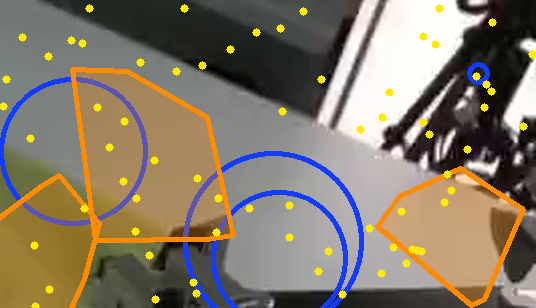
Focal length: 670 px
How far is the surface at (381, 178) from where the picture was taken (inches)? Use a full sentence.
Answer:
Looking through the camera, the surface at (381, 178) is about 19.2 in away.
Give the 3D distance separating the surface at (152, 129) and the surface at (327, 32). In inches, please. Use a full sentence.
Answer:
distance from the surface at (152, 129) to the surface at (327, 32) is roughly 23.7 in
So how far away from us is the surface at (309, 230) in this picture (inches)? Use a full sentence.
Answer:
The surface at (309, 230) lies at roughly 15.6 in from the camera.
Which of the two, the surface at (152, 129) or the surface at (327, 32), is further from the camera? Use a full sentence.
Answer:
Seen from the camera, of the surface at (152, 129) and the surface at (327, 32) the further one is the surface at (327, 32).
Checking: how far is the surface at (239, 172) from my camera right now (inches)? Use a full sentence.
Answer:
Looking through the camera, the surface at (239, 172) is about 16.9 in away.
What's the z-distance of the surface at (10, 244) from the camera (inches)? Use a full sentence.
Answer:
Looking through the camera, the surface at (10, 244) is about 12.4 in away.
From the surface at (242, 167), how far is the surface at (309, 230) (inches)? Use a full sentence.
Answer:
The estimated distance from the surface at (309, 230) to the surface at (242, 167) is 2.6 in.
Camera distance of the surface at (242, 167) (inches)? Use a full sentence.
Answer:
The camera sees the surface at (242, 167) at a depth of 17.1 in.
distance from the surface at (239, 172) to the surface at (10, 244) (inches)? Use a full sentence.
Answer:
A string stretched from the surface at (239, 172) to the surface at (10, 244) would measure 5.9 in.
